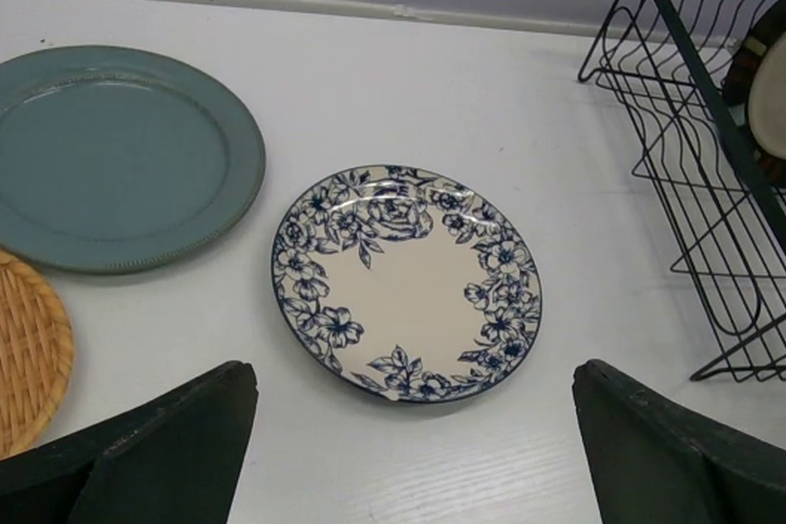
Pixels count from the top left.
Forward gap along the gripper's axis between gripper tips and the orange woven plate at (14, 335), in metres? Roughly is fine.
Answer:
0.13m
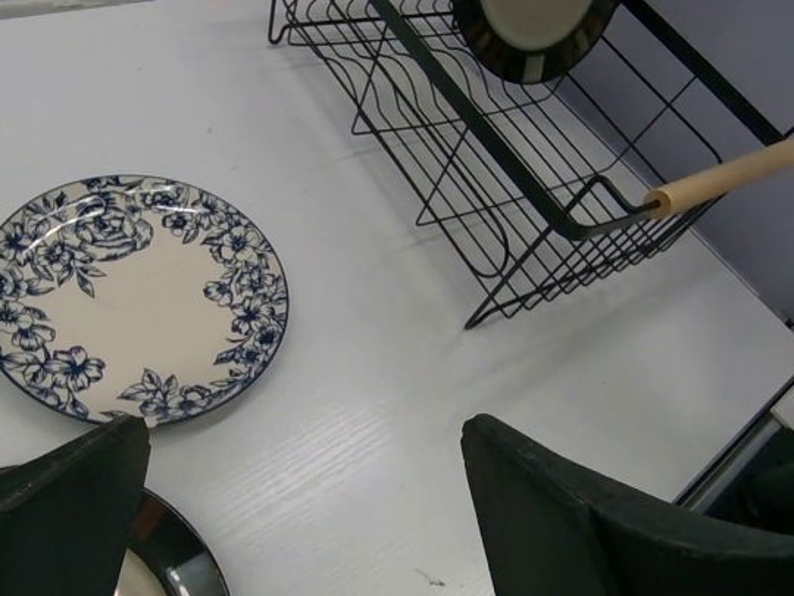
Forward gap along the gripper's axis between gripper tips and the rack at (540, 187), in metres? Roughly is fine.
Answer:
0.24m
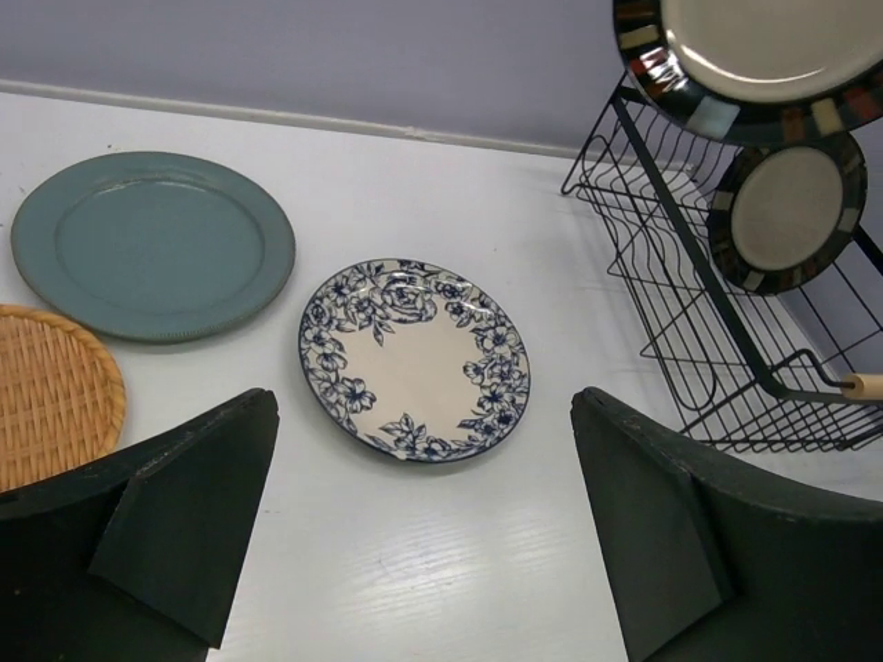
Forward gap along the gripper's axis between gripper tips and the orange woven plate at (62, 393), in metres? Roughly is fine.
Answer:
0.12m
